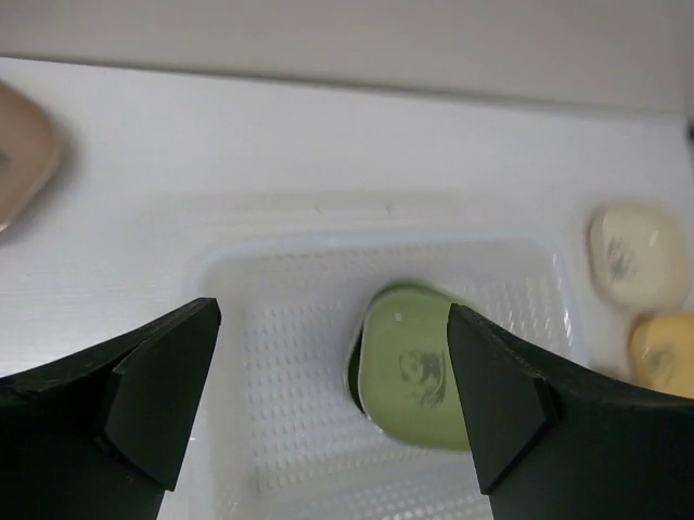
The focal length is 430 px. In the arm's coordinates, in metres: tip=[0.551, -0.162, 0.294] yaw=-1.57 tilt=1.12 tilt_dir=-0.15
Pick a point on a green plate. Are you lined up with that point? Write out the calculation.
Green plate: at (401, 384)
Spot straight below the gripper: (257, 341)
Gap right in the image ≈ 0.141 m
Gap up in the image ≈ -0.040 m
Image right, in the arm's axes = (cos(yaw), sin(yaw)) = (cos(-1.57), sin(-1.57)) = (0.001, -1.000)
Image up, in the arm's axes = (-sin(yaw), cos(yaw)) = (1.000, 0.001)
Move = gap right * image right + gap up * image up = 0.141 * (0.001, -1.000) + (-0.040) * (1.000, 0.001) = (-0.040, -0.141) m
Target = tip + move = (0.551, -0.162) + (-0.040, -0.141) = (0.511, -0.303) m
Distance to move = sqrt((-0.040)^2 + (-0.141)^2) = 0.147 m
Lined up (within 0.02 m)? 0.147 >= 0.02, so no
